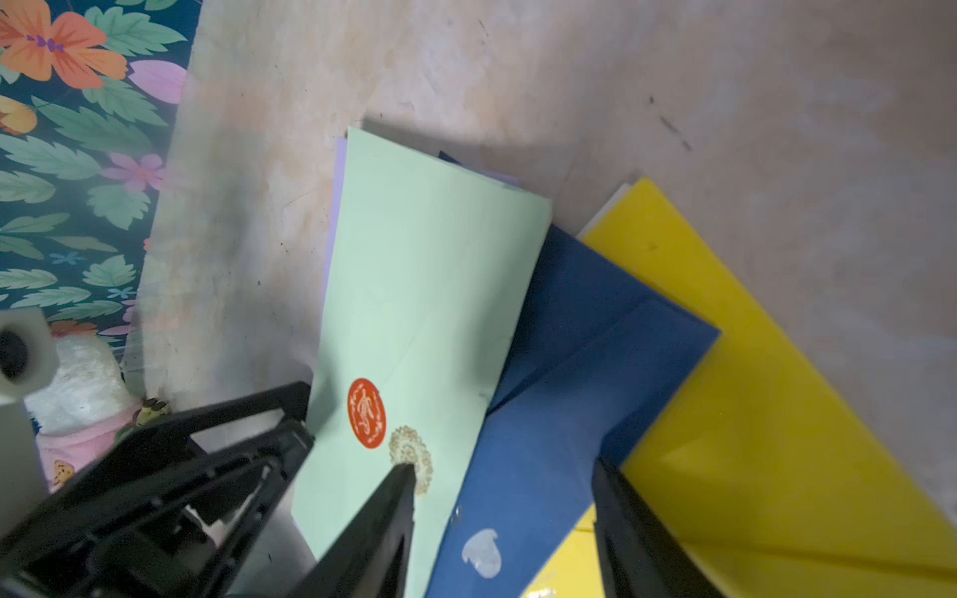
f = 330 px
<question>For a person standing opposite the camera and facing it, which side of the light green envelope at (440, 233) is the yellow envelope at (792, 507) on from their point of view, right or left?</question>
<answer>left</answer>
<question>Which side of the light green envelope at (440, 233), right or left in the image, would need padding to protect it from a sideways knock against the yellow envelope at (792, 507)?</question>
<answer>right</answer>
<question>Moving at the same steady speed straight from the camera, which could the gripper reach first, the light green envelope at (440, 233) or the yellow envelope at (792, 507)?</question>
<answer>the yellow envelope</answer>
